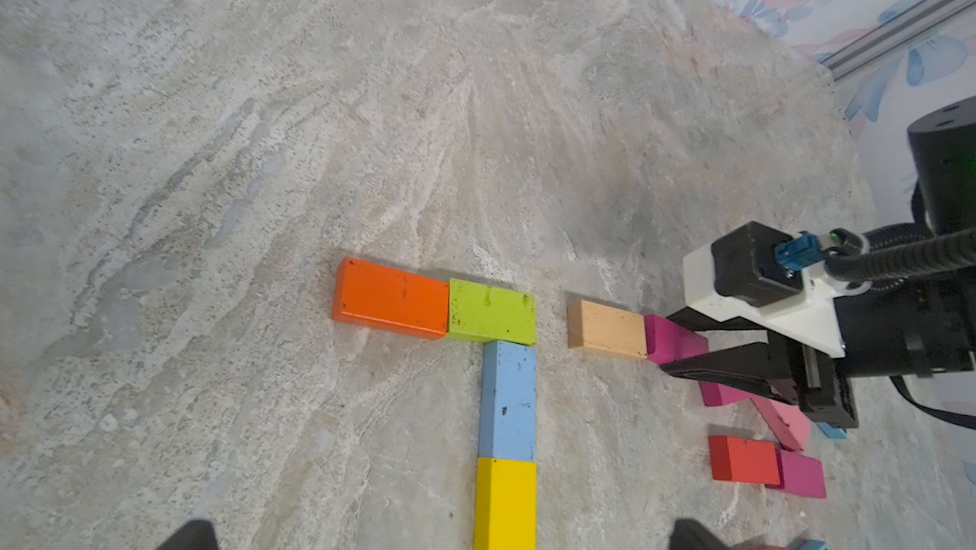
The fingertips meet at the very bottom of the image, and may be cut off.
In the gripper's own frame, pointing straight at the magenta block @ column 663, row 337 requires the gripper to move down.
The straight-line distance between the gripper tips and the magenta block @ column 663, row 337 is 0.288 m.
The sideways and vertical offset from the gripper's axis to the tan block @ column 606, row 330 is 0.107 m right and 0.088 m down.
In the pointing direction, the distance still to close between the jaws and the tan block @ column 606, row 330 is 0.202 m.
